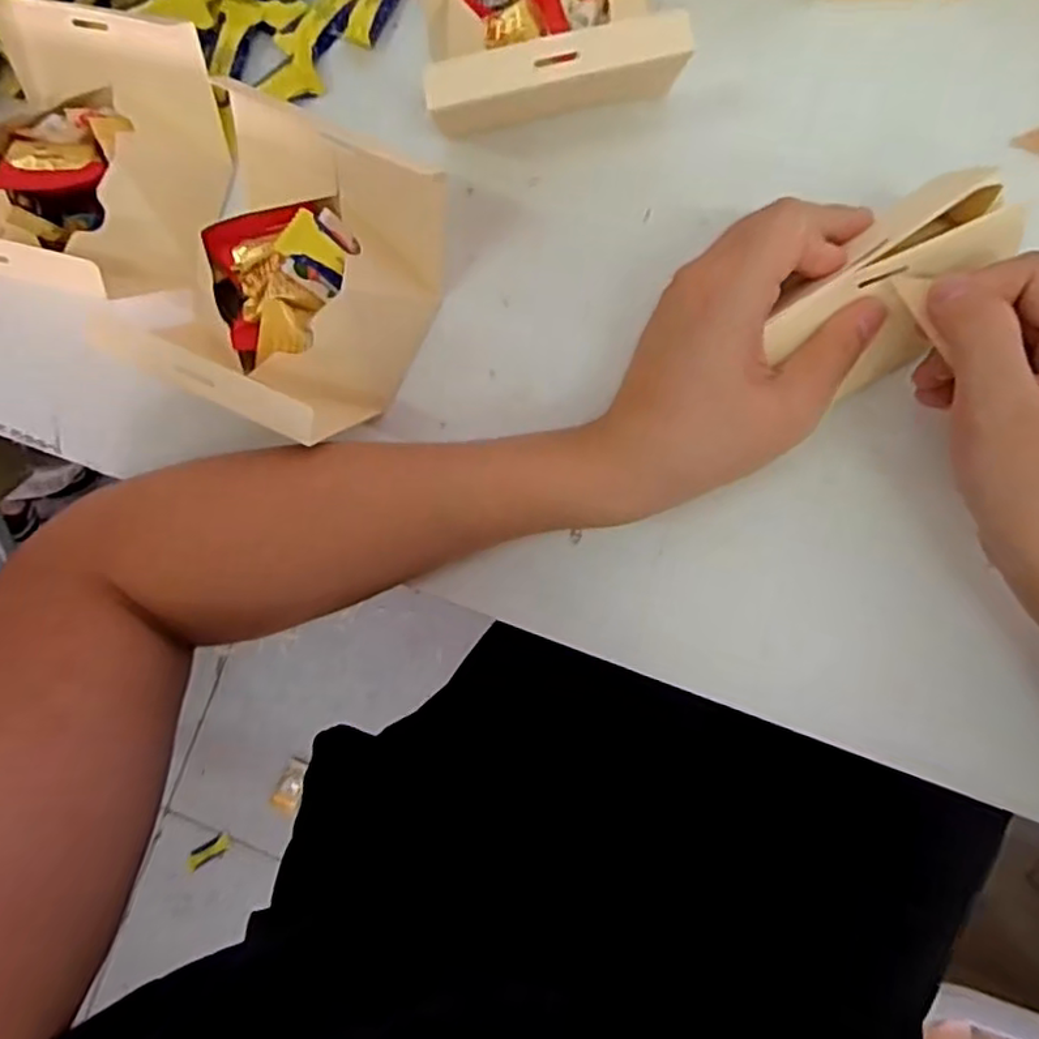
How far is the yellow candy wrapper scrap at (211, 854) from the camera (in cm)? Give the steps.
Opposite edges: (187, 864), (230, 839)
Real size ≈ 7.4 cm
Apparent size = √((230 − 187)² + (864 − 839)²) = 50 px
Focal length ≈ 740 px
Distance = focal length × real size / apparent size = 740 × 7.4 / 50 = 109.5 cm
